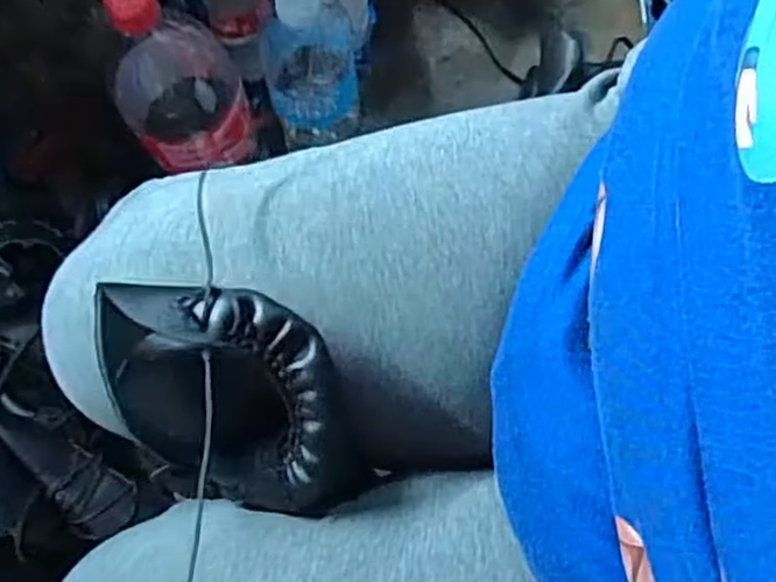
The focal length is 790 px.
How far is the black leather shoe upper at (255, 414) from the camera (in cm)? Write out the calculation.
Endpoints: (98, 288), (357, 493)
Actual size ≈ 13.6 cm
Apparent size = √((357 - 98)² + (493 - 288)²) = 330 px
Depth = focal length · actual size / apparent size = 790 · 13.6 / 330 = 32.6 cm
